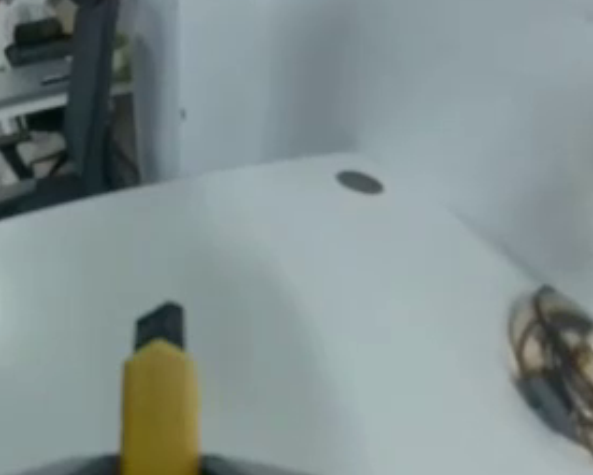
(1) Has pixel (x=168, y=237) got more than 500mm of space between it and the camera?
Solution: no
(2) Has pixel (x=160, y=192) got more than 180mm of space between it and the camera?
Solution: yes
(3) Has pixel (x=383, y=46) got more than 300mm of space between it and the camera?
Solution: yes
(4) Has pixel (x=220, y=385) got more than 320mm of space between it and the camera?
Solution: no
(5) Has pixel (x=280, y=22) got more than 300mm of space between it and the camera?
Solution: yes
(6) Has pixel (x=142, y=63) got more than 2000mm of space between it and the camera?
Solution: no
